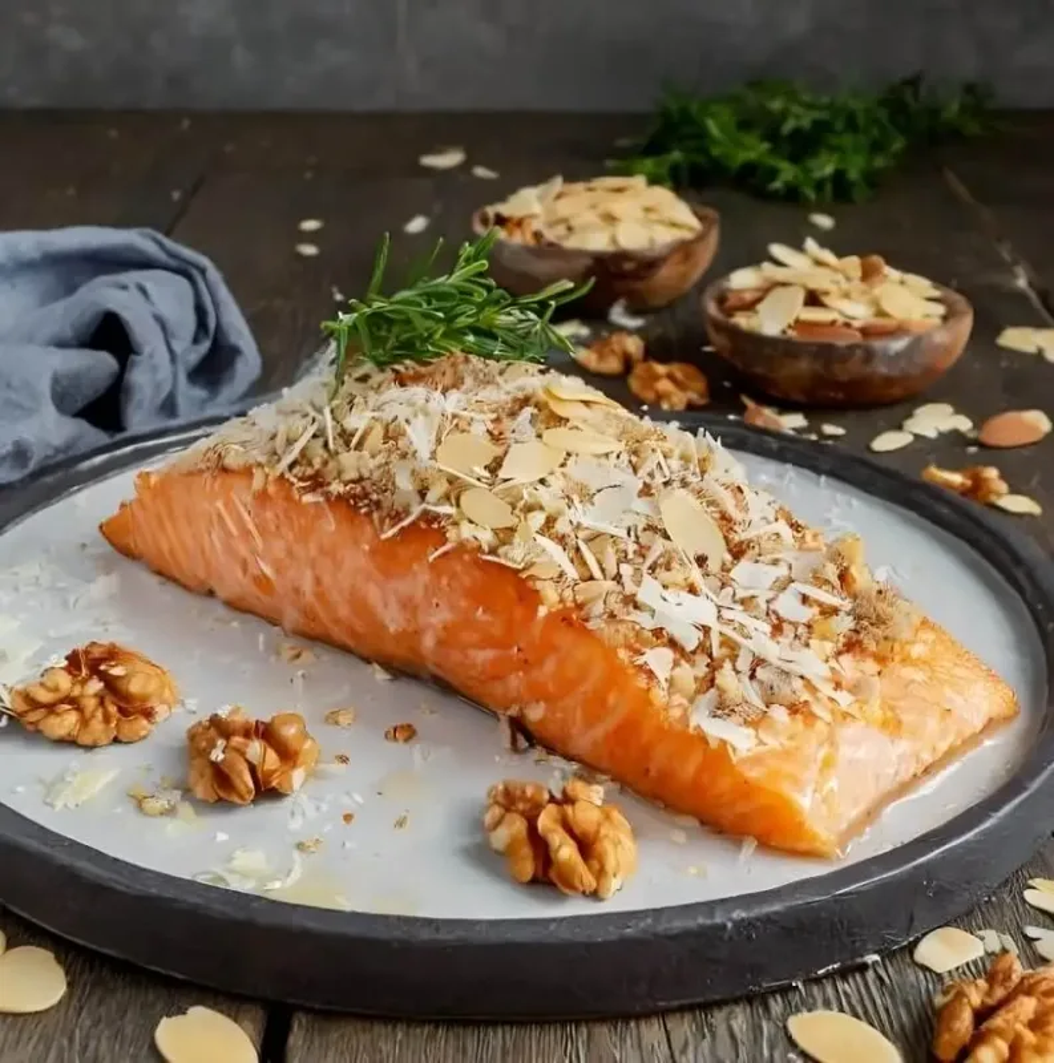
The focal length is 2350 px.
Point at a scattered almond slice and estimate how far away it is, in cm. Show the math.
Position in the image: (580, 441)
Edge pixels: (542, 436), (621, 447)
Size in pixels = √((621 − 542)² + (447 − 436)²) = 80 px
Real size ≈ 1.7 cm
Depth = focal length × real size / size in pixels = 2350 × 1.7 / 80 = 49.9 cm
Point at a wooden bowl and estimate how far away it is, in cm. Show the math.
Position in the image: (840, 359)
Edge pixels: (715, 348), (957, 359)
Size in pixels = √((957 − 715)² + (359 − 348)²) = 242 px
Real size ≈ 6.5 cm
Depth = focal length × real size / size in pixels = 2350 × 6.5 / 242 = 63.1 cm
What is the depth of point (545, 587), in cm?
46.7
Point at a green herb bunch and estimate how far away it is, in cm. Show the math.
Position in the image: (799, 138)
Edge pixels: (616, 165), (985, 120)
Size in pixels = √((985 − 616)² + (165 − 120)²) = 372 px
Real size ≈ 13.9 cm
Depth = focal length × real size / size in pixels = 2350 × 13.9 / 372 = 87.8 cm
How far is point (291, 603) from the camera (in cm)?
50.6
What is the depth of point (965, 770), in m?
0.457
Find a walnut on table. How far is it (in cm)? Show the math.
Position in the image: (97, 696)
Edge pixels: (11, 707), (174, 687)
Size in pixels = √((174 − 11)² + (707 − 687)²) = 164 px
Real size ≈ 3.3 cm
Depth = focal length × real size / size in pixels = 2350 × 3.3 / 164 = 47.3 cm
